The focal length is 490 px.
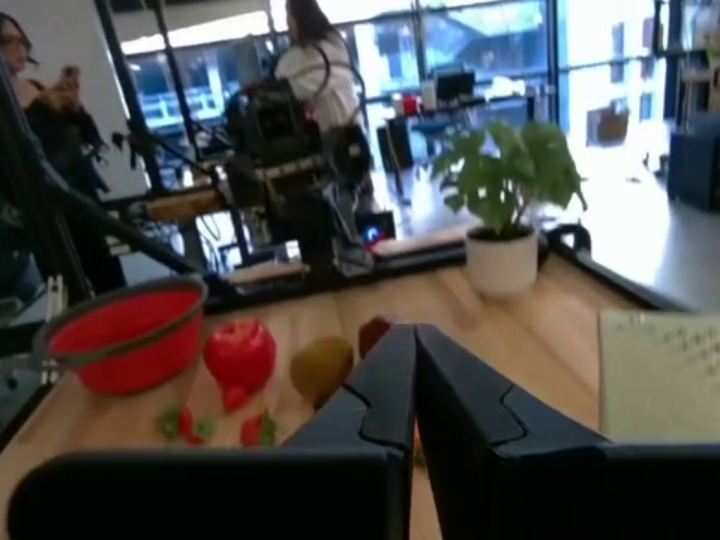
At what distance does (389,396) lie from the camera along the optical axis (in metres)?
0.07

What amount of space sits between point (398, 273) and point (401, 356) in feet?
2.27

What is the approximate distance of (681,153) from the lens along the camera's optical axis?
10.301ft

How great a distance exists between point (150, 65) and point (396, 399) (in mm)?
3478

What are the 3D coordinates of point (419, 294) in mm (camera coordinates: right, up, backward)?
(86, -36, -708)

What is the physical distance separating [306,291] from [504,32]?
392.8 cm

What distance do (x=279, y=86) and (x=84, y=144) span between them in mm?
1725

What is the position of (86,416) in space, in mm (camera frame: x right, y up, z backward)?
(-304, -163, -551)

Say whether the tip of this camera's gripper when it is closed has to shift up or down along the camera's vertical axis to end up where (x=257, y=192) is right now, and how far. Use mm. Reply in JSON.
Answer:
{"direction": "up", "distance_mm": 105}

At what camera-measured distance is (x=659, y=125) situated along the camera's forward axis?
12.658 ft

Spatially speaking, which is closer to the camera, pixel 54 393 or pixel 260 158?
pixel 260 158

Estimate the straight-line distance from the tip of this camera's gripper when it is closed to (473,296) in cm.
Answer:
58.4

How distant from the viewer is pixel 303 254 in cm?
76.1

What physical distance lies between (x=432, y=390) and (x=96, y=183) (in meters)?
2.23

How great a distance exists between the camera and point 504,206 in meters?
0.55

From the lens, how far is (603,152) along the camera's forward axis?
4.08 metres

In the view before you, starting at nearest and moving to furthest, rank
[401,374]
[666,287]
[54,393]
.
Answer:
[401,374] → [54,393] → [666,287]

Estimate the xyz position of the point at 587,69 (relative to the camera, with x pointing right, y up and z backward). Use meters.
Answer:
(1.887, 1.661, -3.969)

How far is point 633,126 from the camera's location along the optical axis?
4.06 m

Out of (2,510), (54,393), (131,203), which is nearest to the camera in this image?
(2,510)

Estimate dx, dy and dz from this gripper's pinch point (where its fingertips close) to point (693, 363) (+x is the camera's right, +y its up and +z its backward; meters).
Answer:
(0.166, -0.032, -0.147)

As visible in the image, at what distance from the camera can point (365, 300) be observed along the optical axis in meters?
0.72

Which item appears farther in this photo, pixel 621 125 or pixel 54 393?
pixel 621 125

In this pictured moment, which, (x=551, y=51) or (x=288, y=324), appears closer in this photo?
(x=288, y=324)

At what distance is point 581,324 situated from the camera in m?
0.56

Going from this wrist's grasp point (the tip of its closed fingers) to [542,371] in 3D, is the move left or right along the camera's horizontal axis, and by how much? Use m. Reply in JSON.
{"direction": "right", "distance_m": 0.172}

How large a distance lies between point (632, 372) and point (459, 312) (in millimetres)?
376
